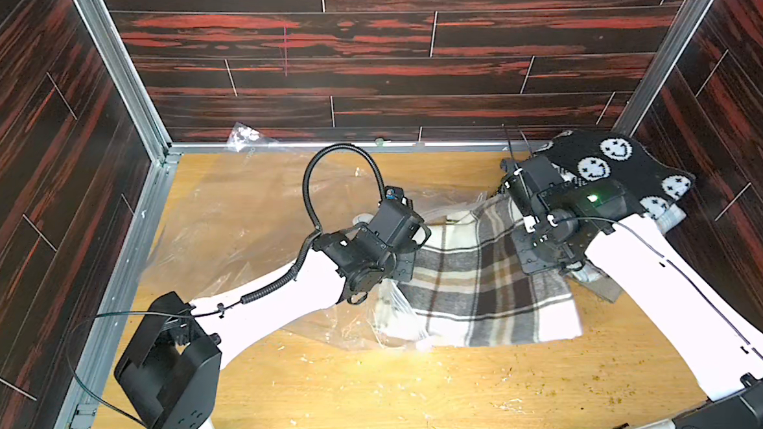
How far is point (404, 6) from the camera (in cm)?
94.4
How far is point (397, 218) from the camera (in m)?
0.635
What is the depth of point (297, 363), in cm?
88.7
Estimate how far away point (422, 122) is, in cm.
121.2
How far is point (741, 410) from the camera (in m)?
0.400
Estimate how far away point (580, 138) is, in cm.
108.1
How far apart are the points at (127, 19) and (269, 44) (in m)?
0.290
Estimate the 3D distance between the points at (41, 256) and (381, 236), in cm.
59.6
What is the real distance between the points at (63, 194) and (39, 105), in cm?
16.1
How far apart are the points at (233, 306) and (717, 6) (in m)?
1.025
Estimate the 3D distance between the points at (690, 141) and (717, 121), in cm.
8.0
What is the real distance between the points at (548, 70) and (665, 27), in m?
0.238
